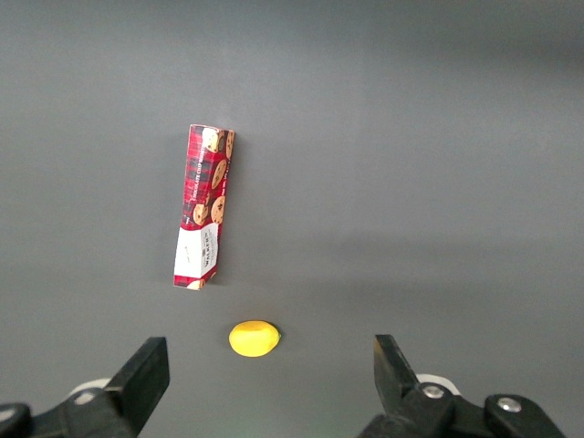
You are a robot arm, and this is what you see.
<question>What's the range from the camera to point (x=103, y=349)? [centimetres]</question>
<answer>61</answer>
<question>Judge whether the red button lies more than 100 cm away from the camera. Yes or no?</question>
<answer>not in view</answer>
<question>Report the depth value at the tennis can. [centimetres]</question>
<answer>not visible</answer>
